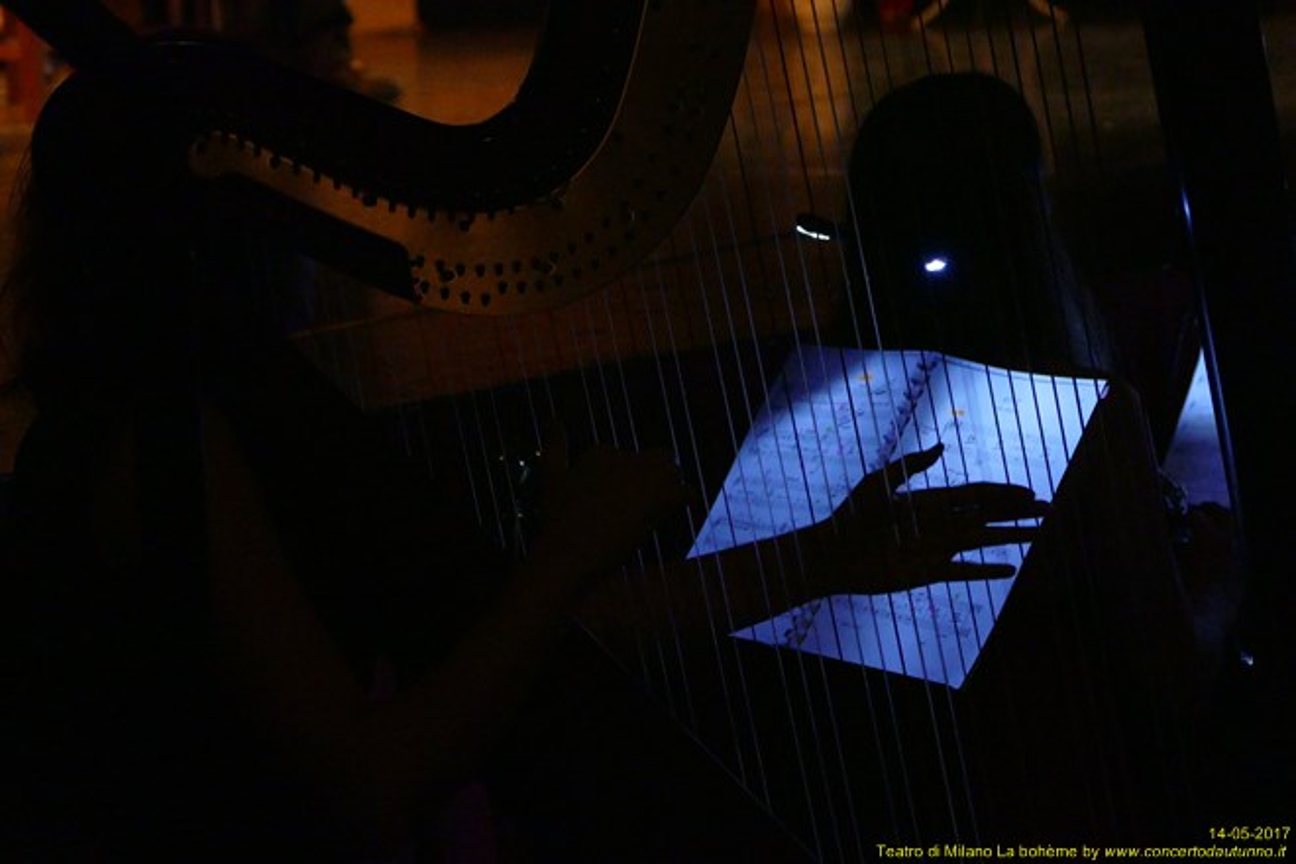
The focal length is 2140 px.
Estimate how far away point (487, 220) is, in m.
1.422
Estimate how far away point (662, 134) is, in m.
1.436
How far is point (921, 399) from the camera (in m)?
1.657
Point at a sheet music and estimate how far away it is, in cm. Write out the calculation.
Pixel: (859, 440)
Opposite edges: (737, 633), (1027, 374)
Size in the image = √((1027 - 737)² + (633 - 374)²) = 389 px
Real size ≈ 30.0 cm
Depth = focal length × real size / size in the image = 2140 × 30.0 / 389 = 165.0 cm
